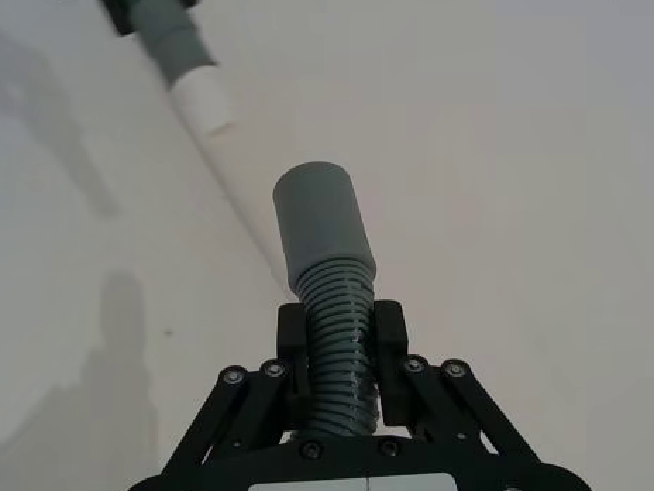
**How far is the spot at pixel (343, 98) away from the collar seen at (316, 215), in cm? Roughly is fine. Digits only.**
31

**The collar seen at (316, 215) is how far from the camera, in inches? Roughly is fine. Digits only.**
7

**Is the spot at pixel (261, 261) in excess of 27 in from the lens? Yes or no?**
No

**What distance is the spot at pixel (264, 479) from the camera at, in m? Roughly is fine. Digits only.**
0.11

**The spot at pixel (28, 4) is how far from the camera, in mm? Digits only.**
454

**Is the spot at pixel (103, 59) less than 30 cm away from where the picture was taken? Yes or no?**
No

